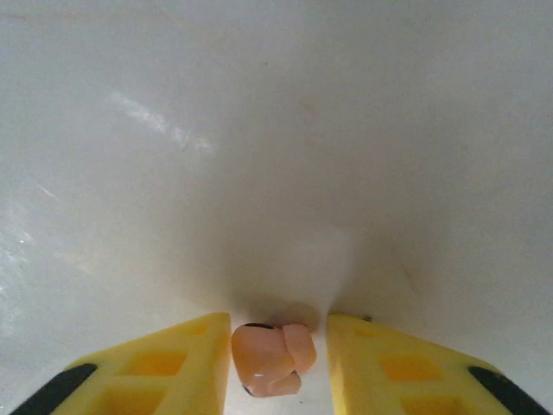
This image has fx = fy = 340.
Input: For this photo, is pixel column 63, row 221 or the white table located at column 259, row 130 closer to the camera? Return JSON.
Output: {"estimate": "white table located at column 259, row 130"}
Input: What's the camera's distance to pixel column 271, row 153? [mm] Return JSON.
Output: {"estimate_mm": 66}
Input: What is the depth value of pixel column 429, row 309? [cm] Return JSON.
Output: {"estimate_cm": 8.1}
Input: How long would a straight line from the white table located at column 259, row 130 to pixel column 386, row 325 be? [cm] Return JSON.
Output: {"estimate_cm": 5.9}
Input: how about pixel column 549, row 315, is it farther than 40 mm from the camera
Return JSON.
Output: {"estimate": true}
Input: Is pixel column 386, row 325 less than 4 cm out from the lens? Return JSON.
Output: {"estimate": false}
